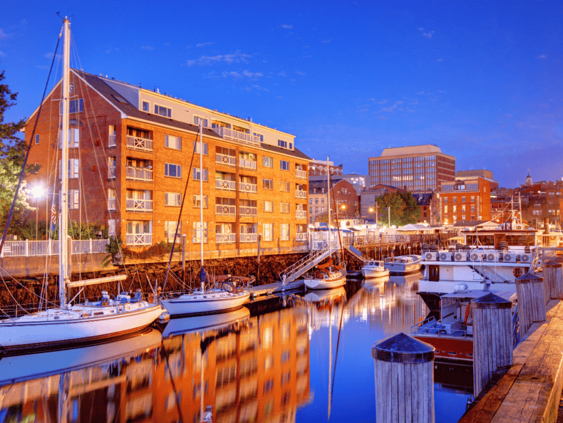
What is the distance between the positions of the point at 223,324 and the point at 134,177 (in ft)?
54.2

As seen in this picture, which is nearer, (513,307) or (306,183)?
(513,307)

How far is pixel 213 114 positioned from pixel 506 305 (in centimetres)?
4770

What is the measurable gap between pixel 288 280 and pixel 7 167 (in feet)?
92.3

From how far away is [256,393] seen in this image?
786 inches

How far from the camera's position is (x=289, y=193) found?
6158cm

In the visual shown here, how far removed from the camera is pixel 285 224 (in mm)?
60450

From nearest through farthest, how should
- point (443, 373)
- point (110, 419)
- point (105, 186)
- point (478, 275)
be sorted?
point (110, 419) → point (443, 373) → point (478, 275) → point (105, 186)

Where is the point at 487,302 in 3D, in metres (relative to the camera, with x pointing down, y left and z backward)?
(1.60, -3.64, -8.40)

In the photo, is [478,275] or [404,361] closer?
[404,361]

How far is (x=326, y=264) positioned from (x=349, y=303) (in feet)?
43.9

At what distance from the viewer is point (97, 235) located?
3817 centimetres

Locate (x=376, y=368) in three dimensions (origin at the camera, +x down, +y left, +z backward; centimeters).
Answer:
(168, -102, -508)

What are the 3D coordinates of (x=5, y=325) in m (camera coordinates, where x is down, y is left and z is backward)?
(5.60, 13.62, -23.09)

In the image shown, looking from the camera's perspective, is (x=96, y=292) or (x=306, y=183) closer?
(x=96, y=292)

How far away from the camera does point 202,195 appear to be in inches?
1698

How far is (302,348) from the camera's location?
2744 centimetres

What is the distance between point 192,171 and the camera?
47.4 meters

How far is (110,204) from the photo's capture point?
39.8m

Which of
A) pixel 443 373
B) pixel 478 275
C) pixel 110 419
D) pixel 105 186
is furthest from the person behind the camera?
pixel 105 186

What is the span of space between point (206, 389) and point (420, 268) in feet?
204

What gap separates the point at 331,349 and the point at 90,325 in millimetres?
13419

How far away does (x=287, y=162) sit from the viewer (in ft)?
202
